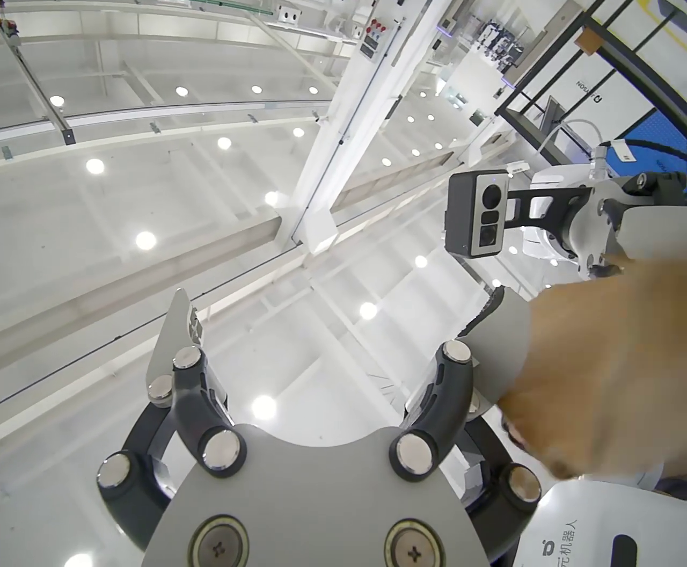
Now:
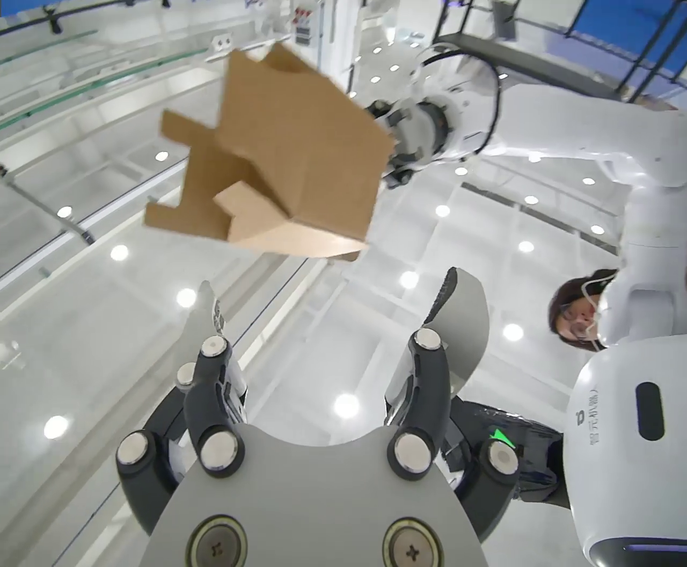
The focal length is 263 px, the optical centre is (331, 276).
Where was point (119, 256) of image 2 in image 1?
[93, 170]
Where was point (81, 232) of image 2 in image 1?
[64, 128]
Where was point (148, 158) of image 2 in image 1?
[167, 86]
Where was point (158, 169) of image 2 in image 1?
[172, 102]
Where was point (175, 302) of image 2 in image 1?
[132, 240]
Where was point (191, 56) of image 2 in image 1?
[254, 12]
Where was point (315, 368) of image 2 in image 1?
[249, 362]
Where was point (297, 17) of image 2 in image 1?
[371, 27]
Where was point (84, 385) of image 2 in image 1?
out of view
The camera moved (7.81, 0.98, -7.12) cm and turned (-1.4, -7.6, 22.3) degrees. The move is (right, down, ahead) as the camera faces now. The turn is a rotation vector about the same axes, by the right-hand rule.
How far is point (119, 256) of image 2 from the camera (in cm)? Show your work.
Match in image 1: (93, 170)
Lens distortion: too large to triangulate
Depth by eye ≈ 340.8 cm
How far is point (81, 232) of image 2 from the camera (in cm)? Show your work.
Match in image 1: (64, 128)
Lens distortion: too large to triangulate
Depth by eye ≈ 312.7 cm
